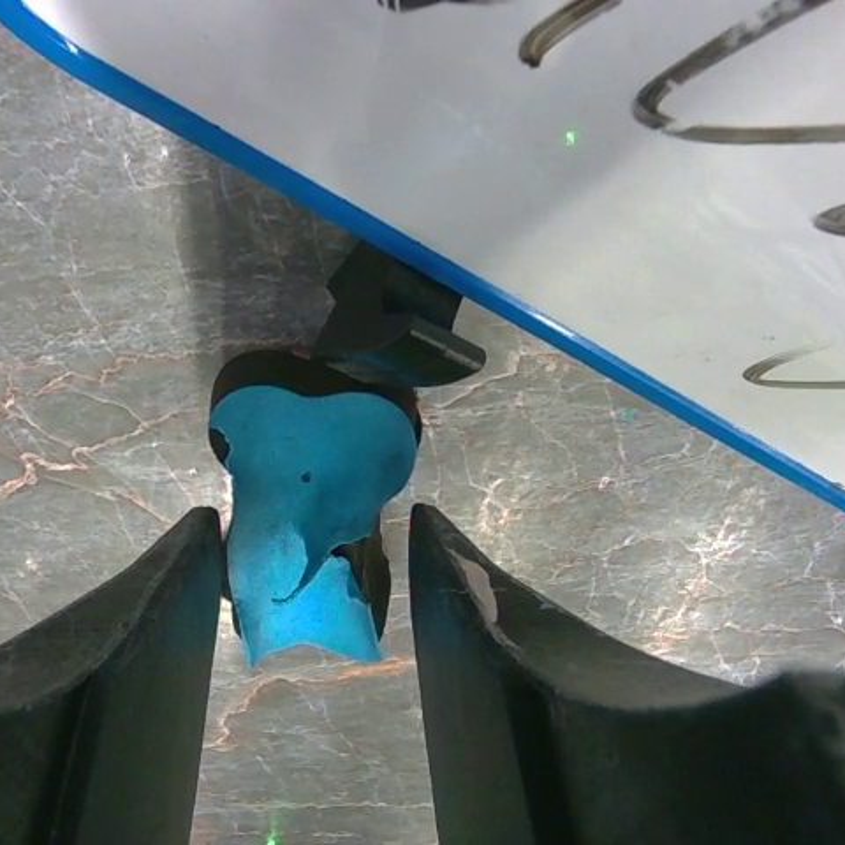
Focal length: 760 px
| distance, fingertips to the whiteboard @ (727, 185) | 4 in |
